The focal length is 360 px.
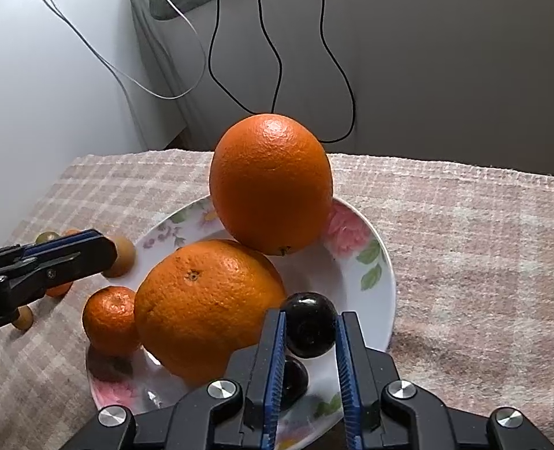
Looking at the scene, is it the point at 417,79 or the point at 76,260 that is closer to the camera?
the point at 76,260

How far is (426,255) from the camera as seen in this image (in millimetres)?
199

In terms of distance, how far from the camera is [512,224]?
7.55 inches

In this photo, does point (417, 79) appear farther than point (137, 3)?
No

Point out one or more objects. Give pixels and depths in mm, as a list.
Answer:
- blurred brownish-yellow fruit [123, 257]: 187 mm
- floral plate [365, 235]: 184 mm
- small mandarin [108, 320]: 168 mm
- dark round grape [310, 324]: 124 mm

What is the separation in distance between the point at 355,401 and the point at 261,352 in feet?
0.105

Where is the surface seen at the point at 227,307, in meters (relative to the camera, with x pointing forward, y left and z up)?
(0.144, 0.021, -0.034)

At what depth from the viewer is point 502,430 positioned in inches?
2.18

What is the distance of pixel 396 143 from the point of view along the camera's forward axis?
1.872ft

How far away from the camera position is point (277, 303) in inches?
6.13

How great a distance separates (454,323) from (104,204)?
35.6 cm

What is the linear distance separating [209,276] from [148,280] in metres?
0.035

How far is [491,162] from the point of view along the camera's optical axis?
50.4 cm

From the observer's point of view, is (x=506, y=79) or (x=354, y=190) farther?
(x=506, y=79)

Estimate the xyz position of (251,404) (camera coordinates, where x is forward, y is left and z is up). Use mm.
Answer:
(76, 7, -42)

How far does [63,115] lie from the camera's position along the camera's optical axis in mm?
503

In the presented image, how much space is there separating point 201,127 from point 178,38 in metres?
0.204

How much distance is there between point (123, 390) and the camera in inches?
6.54
